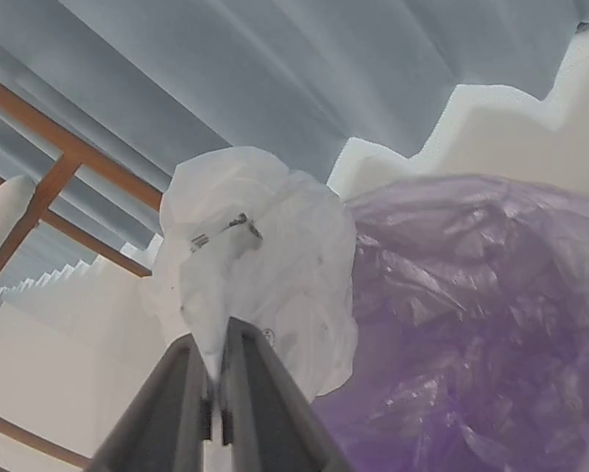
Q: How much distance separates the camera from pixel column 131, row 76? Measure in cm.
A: 52.9 cm
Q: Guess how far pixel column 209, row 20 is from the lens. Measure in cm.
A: 45.2 cm
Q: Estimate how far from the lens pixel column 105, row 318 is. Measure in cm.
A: 102.5 cm
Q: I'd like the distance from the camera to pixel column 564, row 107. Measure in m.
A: 0.432 m
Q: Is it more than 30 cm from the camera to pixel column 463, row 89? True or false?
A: true
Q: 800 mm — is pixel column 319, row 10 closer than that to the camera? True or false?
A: true
